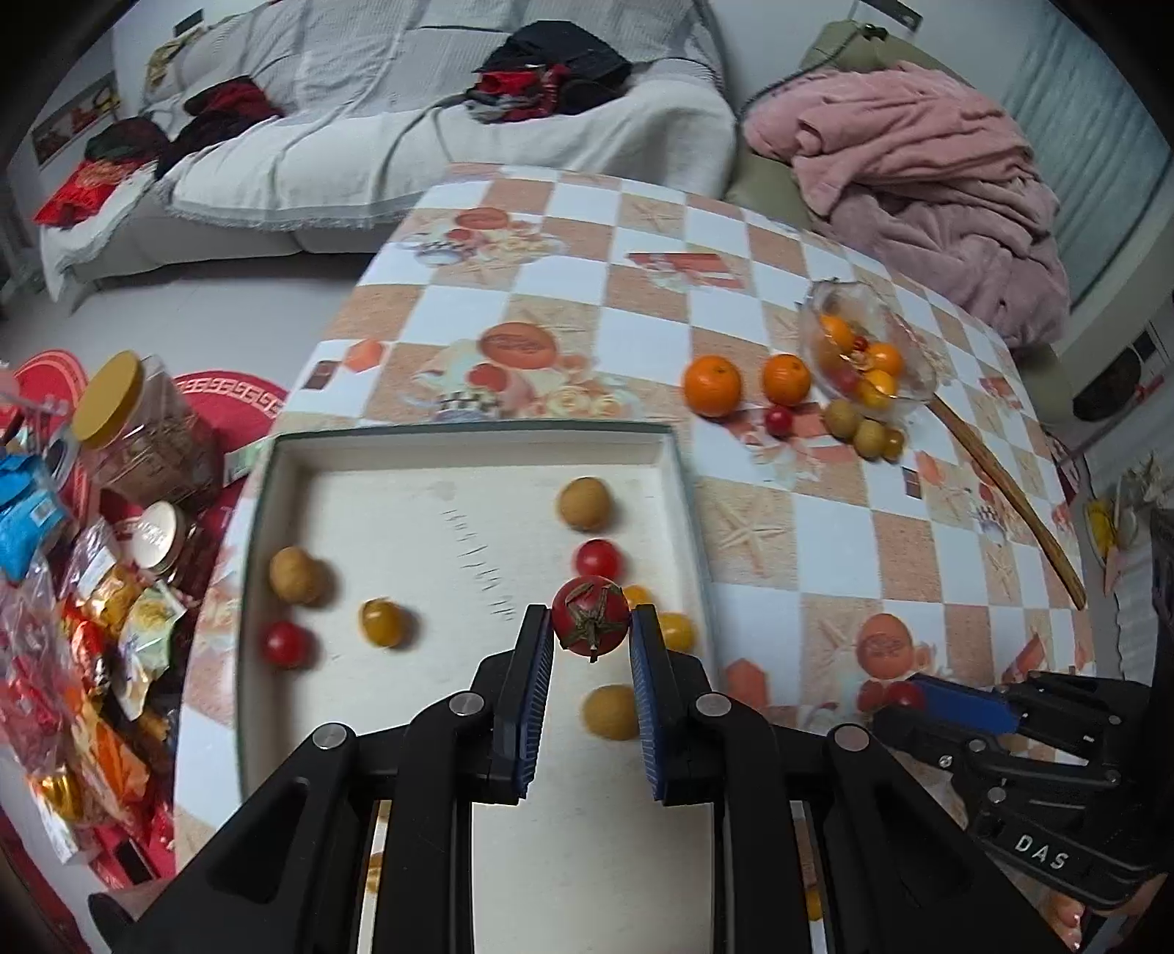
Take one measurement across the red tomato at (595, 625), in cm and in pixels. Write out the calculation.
Actual size ≈ 2.1 cm
Edge pixels: (572, 580), (608, 651)
Size in the image = √((608 − 572)² + (651 − 580)²) = 80 px
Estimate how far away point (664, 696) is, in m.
0.08
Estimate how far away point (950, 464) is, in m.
0.30
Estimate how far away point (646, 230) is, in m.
0.37
